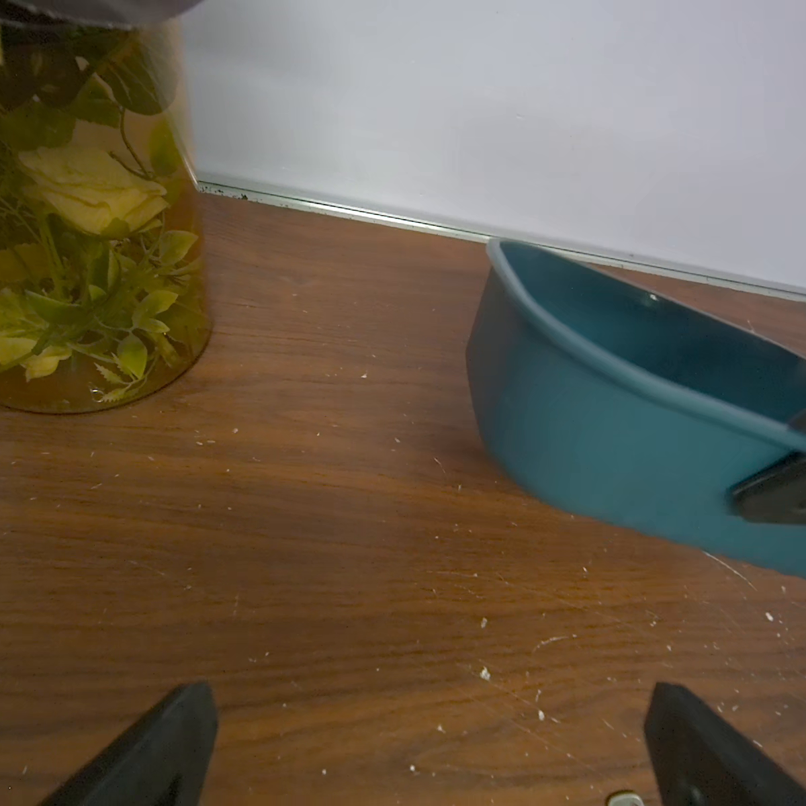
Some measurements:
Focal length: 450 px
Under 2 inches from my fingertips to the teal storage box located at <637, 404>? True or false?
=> false
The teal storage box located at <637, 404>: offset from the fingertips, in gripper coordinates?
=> right 2.8 inches, up 1.1 inches, forward 3.0 inches
